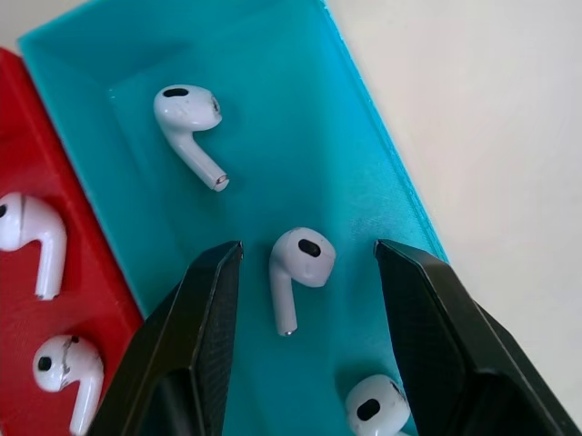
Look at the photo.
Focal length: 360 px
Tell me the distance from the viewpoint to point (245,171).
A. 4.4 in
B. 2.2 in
A

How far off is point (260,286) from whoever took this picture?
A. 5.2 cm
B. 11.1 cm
B

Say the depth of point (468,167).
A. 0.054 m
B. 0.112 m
B

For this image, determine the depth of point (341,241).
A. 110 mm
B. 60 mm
A

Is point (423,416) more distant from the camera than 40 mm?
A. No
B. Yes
B

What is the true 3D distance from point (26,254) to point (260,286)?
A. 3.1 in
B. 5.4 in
A

